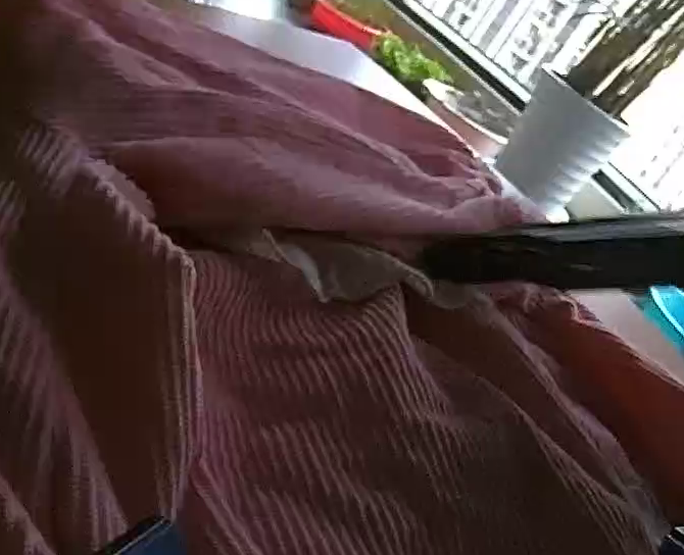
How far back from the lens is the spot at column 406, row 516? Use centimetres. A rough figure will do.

19 centimetres.

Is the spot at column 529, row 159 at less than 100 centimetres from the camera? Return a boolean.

False

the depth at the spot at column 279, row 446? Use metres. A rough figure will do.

0.19 metres.

